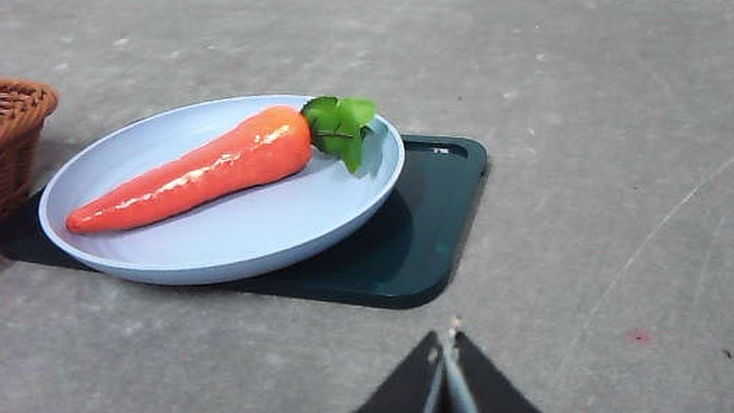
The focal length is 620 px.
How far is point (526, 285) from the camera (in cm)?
31.8
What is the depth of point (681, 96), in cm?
48.3
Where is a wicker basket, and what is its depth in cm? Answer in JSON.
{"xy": [21, 103], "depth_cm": 37.1}
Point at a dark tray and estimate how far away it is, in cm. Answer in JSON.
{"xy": [395, 263], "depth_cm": 32.6}
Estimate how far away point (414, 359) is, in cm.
11.3
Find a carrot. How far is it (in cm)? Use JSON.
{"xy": [264, 150], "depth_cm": 36.9}
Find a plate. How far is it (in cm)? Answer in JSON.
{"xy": [262, 228], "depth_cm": 35.3}
